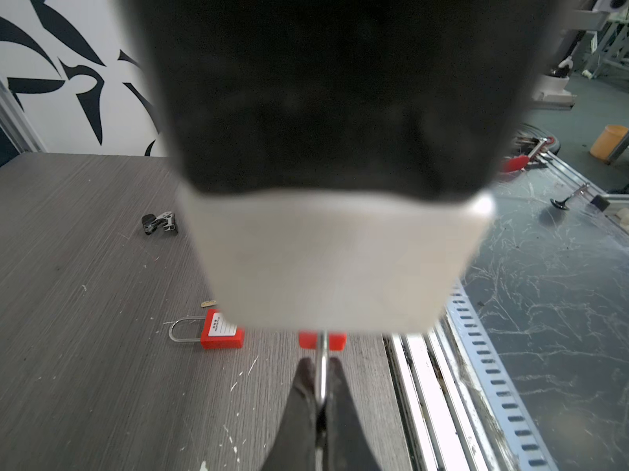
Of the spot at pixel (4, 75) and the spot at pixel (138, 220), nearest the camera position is the spot at pixel (138, 220).
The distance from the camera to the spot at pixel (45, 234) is 16.5 in.
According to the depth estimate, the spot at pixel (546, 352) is 13.0 in from the camera.
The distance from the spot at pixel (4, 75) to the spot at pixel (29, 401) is 24.9 in.
